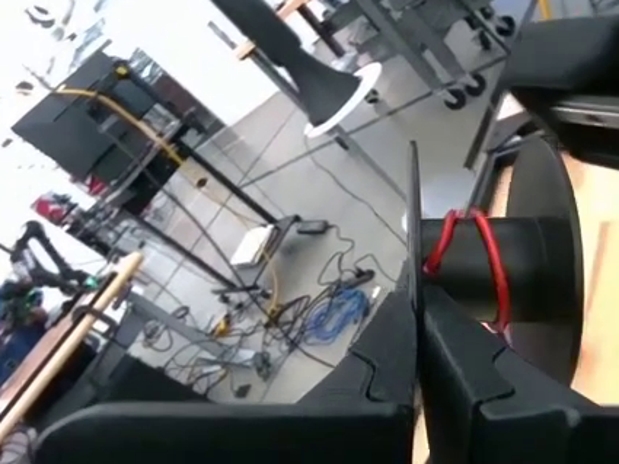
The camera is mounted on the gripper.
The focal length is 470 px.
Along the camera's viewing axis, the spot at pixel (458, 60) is 2.45 m out.
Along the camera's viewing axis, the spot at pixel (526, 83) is 0.14 m out.
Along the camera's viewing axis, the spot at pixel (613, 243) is 0.38 m out.
